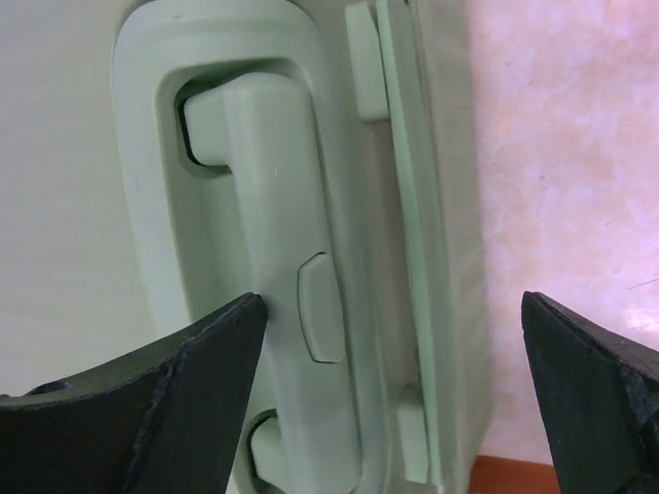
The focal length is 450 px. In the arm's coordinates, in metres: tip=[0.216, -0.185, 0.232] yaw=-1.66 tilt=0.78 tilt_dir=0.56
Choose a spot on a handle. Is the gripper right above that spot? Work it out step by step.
Handle: pixel (257, 206)
Spot straight below the gripper: (543, 204)
Offset right in the image ≈ -0.040 m
Offset up in the image ≈ 0.033 m
Image right, in the arm's axes = (cos(yaw), sin(yaw)) = (cos(-1.66), sin(-1.66)) = (-0.089, -0.996)
Image up, in the arm's axes = (-sin(yaw), cos(yaw)) = (0.996, -0.089)
Move = offset right × image right + offset up × image up = -0.040 × (-0.089, -0.996) + 0.033 × (0.996, -0.089) = (0.036, 0.037) m
Goal = tip + move = (0.216, -0.185) + (0.036, 0.037) = (0.252, -0.148) m
Length of the move = √(0.036² + 0.037²) = 0.052 m
Lined up (within 0.02 m)? 0.052 ≥ 0.02, so no
